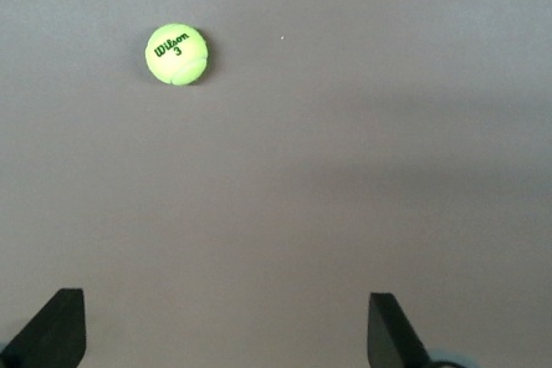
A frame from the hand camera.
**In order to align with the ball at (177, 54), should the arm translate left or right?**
left

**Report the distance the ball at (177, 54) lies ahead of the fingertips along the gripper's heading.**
about 14.5in

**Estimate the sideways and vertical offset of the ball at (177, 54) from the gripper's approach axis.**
left 3.0in, up 4.7in

